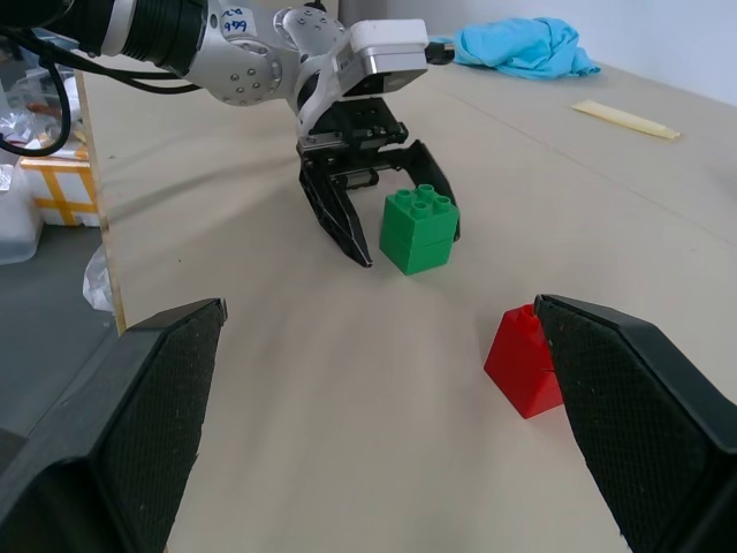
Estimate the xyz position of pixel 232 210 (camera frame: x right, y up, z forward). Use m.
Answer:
(-0.088, 0.043, 0.306)

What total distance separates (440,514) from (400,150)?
230 millimetres

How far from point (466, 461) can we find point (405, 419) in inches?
1.14

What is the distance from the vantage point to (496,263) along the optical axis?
0.282 m

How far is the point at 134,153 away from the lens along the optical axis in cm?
35.9

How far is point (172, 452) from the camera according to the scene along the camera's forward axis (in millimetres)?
73

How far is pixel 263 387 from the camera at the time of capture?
0.197 metres

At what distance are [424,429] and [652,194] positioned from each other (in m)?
0.321

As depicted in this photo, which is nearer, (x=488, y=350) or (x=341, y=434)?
(x=341, y=434)

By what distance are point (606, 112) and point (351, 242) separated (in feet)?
1.540

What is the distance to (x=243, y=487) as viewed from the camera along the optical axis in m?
0.163

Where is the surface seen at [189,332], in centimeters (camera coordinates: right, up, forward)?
(-3.2, -1.1, 8.3)

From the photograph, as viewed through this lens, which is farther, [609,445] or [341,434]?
[341,434]

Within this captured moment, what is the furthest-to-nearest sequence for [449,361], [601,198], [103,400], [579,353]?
[601,198] → [449,361] → [579,353] → [103,400]

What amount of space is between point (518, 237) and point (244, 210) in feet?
0.610

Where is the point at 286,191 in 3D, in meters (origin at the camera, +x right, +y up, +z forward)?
(-0.056, 0.060, 0.331)

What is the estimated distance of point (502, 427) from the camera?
0.190 m

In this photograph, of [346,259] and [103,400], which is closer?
[103,400]

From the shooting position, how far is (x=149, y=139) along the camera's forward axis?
1.247 feet

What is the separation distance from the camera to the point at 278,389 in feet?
0.644

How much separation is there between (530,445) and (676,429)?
0.134m

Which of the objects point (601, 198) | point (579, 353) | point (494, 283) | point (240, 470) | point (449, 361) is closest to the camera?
point (579, 353)

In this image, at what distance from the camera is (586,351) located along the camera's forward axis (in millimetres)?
83
